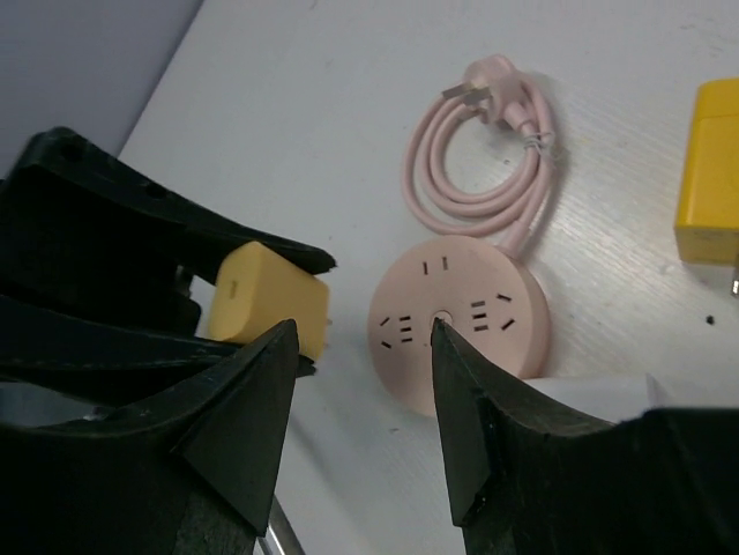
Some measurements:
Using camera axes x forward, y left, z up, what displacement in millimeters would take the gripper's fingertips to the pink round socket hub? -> [100, -46, 17]
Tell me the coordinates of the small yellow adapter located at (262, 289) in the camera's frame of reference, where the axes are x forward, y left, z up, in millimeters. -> [179, 46, -6]
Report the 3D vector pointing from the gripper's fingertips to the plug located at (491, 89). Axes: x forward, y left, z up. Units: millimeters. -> [106, -69, 123]
